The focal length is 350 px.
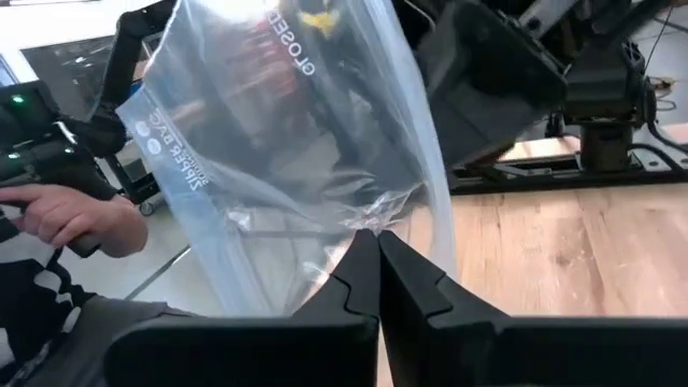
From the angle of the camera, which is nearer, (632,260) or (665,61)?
(632,260)

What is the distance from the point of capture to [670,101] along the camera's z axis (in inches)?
85.13

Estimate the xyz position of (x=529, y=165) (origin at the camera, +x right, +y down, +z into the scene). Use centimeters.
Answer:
(28.7, -4.1, 53.0)

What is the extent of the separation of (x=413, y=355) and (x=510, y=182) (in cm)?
49.9

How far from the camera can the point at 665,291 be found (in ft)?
0.999

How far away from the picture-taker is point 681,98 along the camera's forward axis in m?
2.158

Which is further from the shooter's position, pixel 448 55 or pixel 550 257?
pixel 550 257

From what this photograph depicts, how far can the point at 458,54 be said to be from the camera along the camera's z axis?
141 millimetres

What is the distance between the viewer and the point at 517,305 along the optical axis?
0.337 m

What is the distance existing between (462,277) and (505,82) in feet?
0.973

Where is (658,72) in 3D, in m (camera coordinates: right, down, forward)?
(2.351, -0.885, 2.559)

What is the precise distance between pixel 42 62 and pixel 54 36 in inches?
10.30

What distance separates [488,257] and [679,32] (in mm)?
4404

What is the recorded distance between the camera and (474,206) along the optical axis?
0.505 m

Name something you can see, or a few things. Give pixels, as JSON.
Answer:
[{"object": "bag", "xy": [290, 140]}]

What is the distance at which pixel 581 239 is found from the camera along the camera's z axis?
0.390 metres

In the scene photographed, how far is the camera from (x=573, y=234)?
39.8cm
